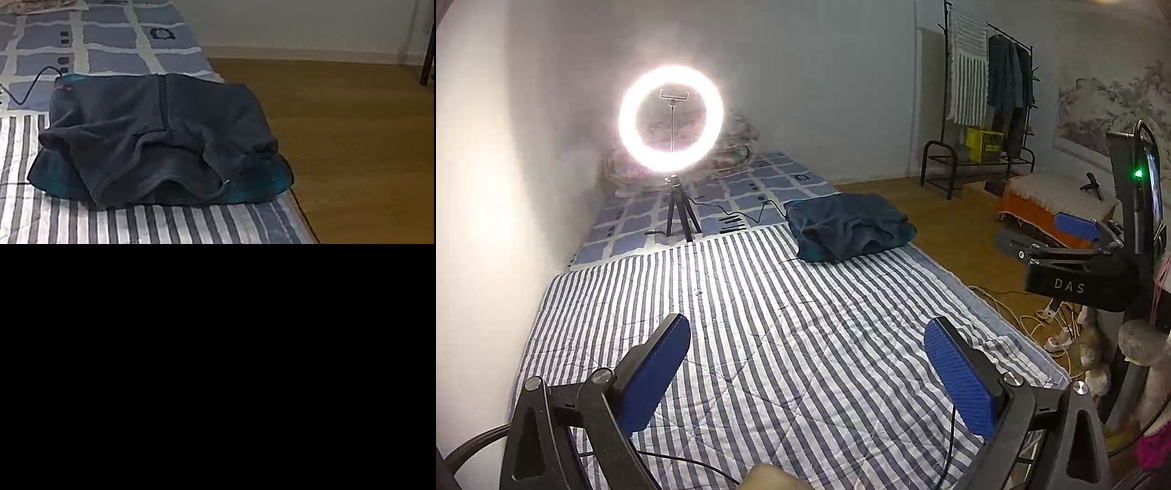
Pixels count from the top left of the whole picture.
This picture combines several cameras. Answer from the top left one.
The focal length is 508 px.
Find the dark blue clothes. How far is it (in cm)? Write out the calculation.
Position in the image: (160, 143)
Edge pixels: (39, 142), (277, 140)
Size in pixels = sqrt((277 - 39)**2 + (142 - 140)**2) = 238 px
Actual size ~ 28.2 cm
Depth = focal length * actual size / size in pixels = 508 * 28.2 / 238 = 60.2 cm
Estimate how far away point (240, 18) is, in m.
2.032
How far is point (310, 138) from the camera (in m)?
1.486
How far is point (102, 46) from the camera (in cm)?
108.8
